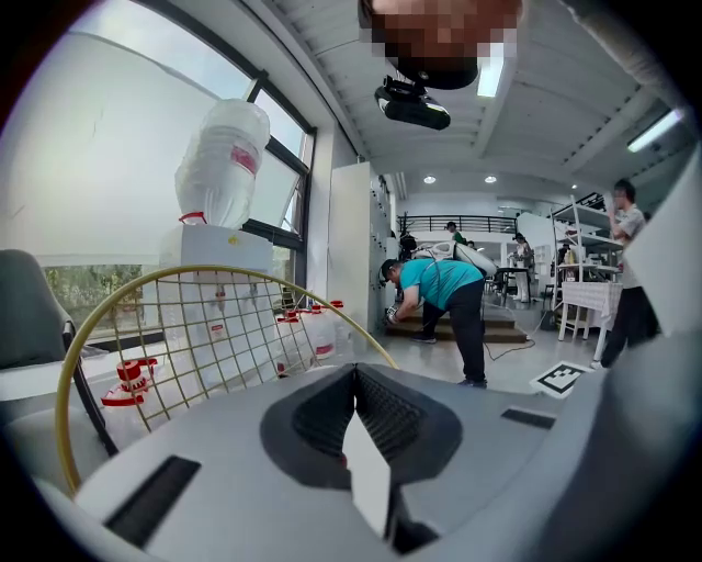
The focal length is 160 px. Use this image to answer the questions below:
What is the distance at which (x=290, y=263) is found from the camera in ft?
5.539

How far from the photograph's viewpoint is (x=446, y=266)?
3.706ft

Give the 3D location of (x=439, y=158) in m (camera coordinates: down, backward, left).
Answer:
(-1.995, -2.119, -1.416)

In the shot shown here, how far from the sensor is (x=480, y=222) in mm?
6557

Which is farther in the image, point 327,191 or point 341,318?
point 327,191

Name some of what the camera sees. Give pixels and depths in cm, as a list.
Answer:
- teal shirt [439,287]: 112.6 cm

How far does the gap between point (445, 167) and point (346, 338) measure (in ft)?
9.741

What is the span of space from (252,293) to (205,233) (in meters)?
0.213

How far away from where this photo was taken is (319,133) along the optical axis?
155.7 centimetres

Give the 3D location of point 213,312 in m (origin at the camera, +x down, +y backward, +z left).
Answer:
(0.077, -0.346, 0.350)

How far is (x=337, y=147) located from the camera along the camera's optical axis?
1.612 meters

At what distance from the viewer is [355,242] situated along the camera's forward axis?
1436 mm

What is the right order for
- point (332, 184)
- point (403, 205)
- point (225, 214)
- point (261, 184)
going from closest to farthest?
point (225, 214) < point (261, 184) < point (332, 184) < point (403, 205)

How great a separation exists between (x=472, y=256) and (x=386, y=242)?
3.607 ft

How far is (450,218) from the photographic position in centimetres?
703.9

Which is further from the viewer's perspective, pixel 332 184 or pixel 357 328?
pixel 332 184

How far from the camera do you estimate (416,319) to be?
2.127 metres

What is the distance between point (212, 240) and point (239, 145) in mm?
322
